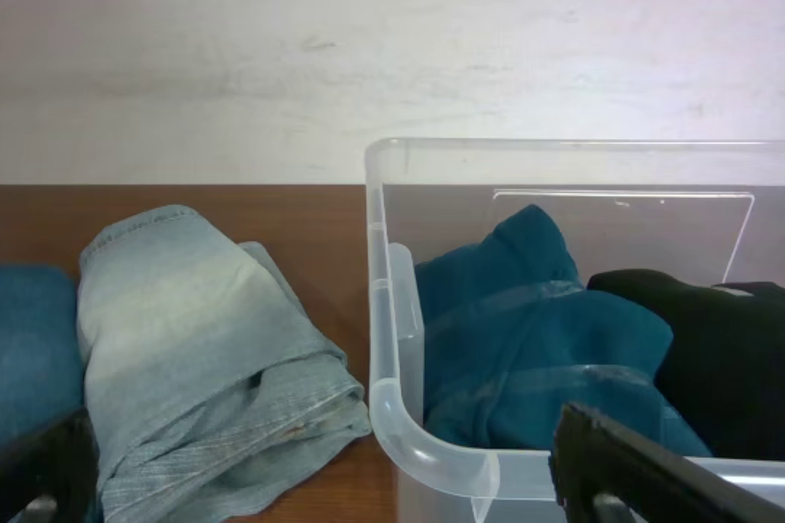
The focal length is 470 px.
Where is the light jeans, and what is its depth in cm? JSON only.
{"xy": [226, 392], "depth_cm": 26.0}
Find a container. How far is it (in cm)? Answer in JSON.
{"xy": [670, 208], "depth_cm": 35.7}
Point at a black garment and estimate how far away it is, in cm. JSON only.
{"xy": [723, 379], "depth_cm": 23.8}
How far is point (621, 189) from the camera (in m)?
0.35
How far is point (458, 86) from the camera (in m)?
0.56
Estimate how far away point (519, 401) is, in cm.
23.6
